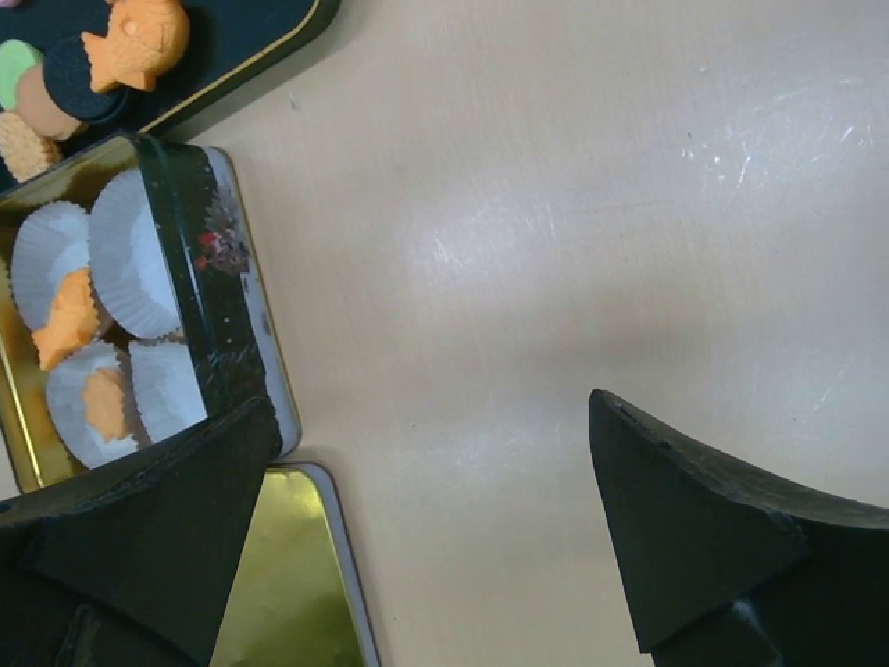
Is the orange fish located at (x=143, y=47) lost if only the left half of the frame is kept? no
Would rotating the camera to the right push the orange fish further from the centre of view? yes
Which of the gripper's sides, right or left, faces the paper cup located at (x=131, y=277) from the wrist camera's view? left
